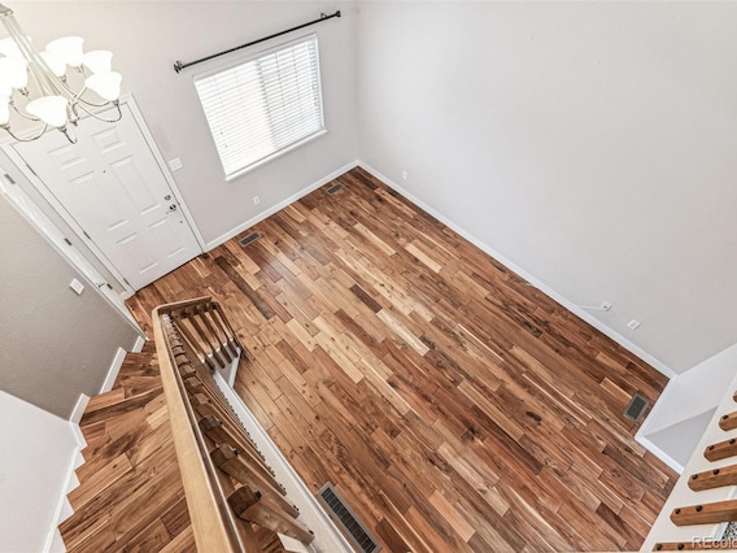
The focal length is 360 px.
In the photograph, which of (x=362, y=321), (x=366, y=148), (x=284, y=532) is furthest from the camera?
(x=366, y=148)

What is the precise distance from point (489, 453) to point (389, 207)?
10.1ft

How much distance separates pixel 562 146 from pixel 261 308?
3.25m

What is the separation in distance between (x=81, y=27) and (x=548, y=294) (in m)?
4.68

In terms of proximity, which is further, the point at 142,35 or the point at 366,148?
the point at 366,148

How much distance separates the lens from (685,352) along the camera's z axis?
3.21 m

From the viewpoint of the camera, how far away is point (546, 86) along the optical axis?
2969mm

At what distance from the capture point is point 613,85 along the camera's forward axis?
2.64m

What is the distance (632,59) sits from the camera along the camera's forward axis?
2.49 meters

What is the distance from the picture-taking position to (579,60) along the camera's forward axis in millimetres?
2718

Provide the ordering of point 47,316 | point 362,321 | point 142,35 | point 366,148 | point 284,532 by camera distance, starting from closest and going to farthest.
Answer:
point 284,532 → point 47,316 → point 142,35 → point 362,321 → point 366,148

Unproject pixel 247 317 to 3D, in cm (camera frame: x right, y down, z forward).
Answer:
(-129, 43, 380)

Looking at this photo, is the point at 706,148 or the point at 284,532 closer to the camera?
the point at 284,532

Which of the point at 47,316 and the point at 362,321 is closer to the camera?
the point at 47,316

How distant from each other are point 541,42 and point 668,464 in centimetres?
348

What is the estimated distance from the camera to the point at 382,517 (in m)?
2.71

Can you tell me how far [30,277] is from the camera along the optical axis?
7.33 feet

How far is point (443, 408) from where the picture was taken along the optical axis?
324 cm

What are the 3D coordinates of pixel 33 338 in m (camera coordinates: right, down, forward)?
(-2.10, 0.39, 2.22)

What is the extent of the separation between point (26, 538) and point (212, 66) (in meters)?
3.54

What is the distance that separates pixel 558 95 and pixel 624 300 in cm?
192

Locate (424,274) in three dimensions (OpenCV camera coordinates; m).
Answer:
(0.64, -0.02, 4.16)

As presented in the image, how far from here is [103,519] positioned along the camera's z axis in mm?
1785
